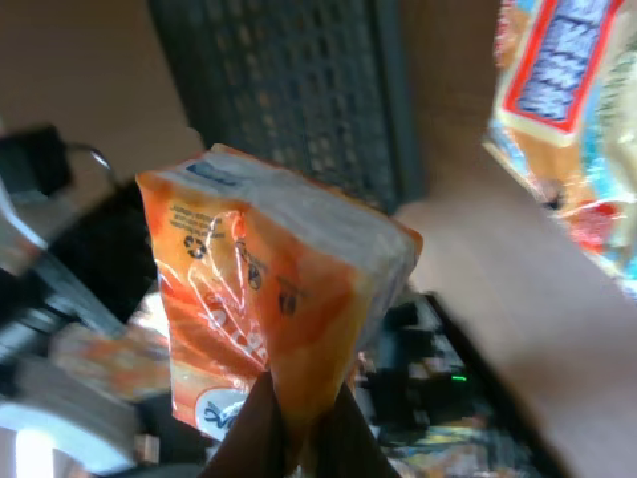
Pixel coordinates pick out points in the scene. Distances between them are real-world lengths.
What is the direct line distance between point x=572, y=65 and point x=560, y=393?
Answer:
11.6 inches
Please tell me the depth of point x=572, y=65 as seen from the camera.
Answer:
8.6 inches
How far is point x=201, y=254 from where the picture was taken?
Answer:
3.4 inches
Tell me the distance from the viewpoint to point x=560, y=393.
Answer:
15.4 inches
Depth estimate for point x=76, y=323, please.
Answer:
11.6 inches
